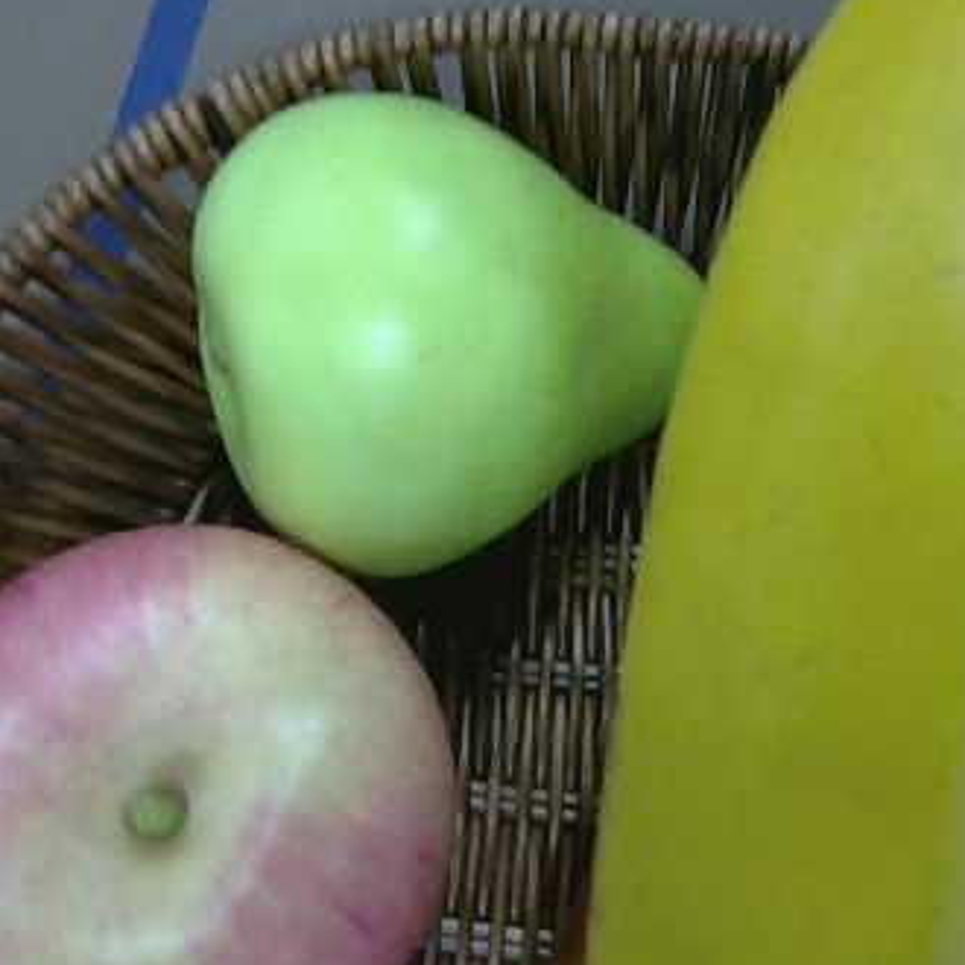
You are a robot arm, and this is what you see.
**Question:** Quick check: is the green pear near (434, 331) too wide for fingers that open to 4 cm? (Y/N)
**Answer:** Y

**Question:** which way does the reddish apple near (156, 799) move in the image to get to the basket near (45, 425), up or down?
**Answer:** up

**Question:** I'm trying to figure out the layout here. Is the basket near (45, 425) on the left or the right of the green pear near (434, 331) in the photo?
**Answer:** left

